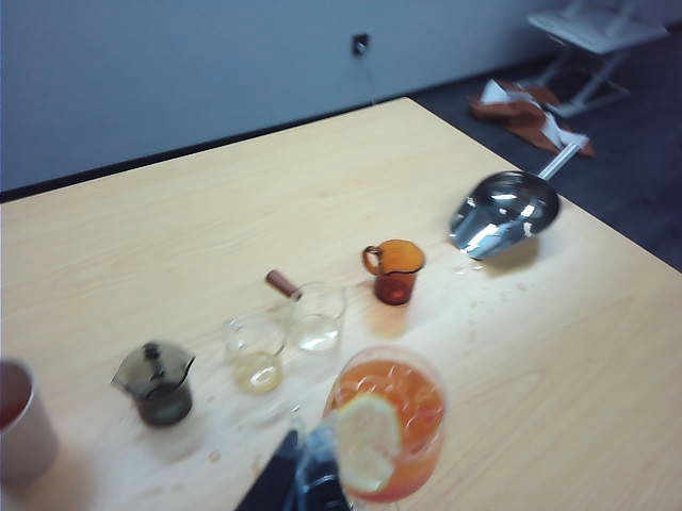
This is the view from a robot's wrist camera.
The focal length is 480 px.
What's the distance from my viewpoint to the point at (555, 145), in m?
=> 2.615 meters
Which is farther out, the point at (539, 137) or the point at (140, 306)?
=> The point at (539, 137)
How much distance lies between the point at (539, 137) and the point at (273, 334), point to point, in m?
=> 2.524 meters
